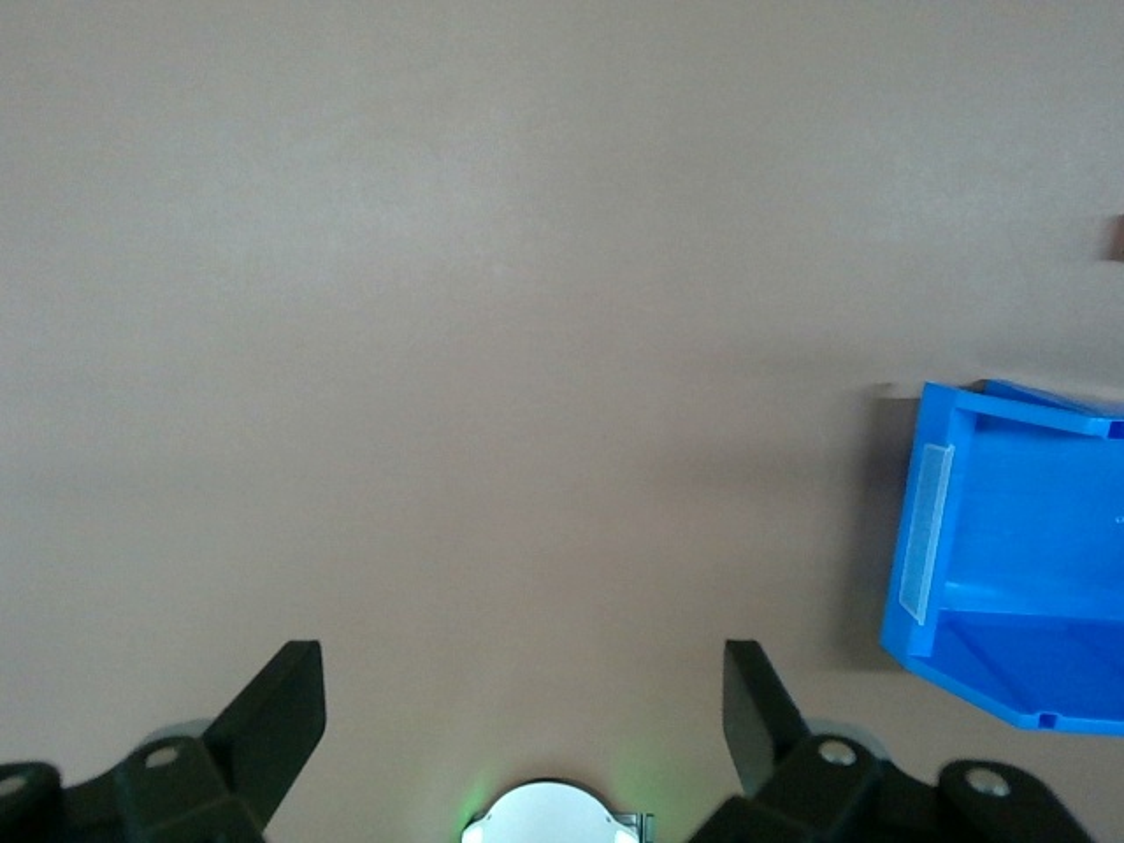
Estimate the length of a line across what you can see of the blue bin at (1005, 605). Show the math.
Real size ≈ 26.5 cm
Edges: (1002, 381), (1002, 717)
Apparent size = 717 - 381 = 336 px
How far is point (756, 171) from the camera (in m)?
0.56
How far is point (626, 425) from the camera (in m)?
0.61
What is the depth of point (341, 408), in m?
0.63
